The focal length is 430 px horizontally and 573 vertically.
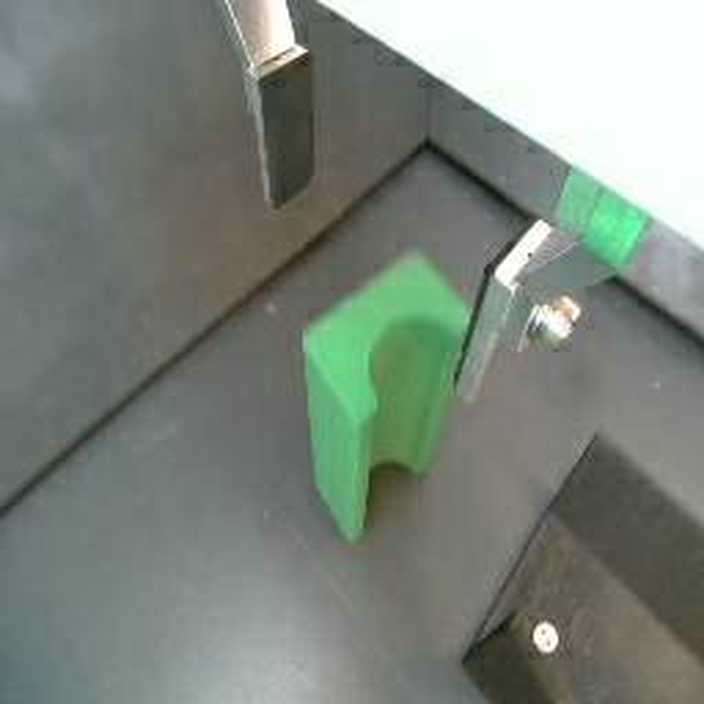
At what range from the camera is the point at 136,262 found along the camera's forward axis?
0.259 m

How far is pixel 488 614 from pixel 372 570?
0.194 ft

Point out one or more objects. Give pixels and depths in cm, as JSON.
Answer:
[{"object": "fixture", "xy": [598, 592], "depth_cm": 21.1}]

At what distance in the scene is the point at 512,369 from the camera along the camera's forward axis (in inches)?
10.93

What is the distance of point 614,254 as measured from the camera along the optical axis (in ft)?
0.303

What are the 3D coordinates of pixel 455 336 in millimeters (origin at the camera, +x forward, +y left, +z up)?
(167, -43, 5)

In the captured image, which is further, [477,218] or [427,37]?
[477,218]

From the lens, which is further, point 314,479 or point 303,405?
point 303,405

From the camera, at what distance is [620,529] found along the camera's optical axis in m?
0.212

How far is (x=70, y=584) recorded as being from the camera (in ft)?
0.723

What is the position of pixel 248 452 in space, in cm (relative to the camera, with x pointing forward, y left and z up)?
(25.3, 5.6, -4.3)

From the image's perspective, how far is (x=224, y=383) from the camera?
0.274m

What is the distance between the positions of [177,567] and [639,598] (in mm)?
232

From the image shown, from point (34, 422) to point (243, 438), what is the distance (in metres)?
0.114

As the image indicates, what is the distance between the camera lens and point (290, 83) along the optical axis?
144 millimetres

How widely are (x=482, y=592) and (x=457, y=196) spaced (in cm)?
23.2

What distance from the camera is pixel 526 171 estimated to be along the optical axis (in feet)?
1.087

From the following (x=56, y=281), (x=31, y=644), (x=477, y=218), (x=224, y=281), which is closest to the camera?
(x=31, y=644)
